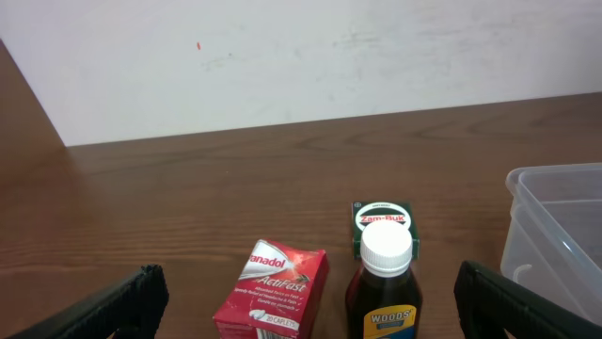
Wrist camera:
Which direction, right or left, would a robot push the red Panadol box located at <268, 310> to get it to the green Zam-Buk box located at <369, 212>?
right
Find the red Panadol box located at <268, 310> in the image. Is the white cap located at <386, 249> to the right or left of it?
right
In the image, should the white cap located at <386, 249> move up or down to reach the red Panadol box located at <268, 310>?
down
To drag the green Zam-Buk box located at <369, 212> across to the red Panadol box located at <268, 310>, does it go up or down in the image?
down
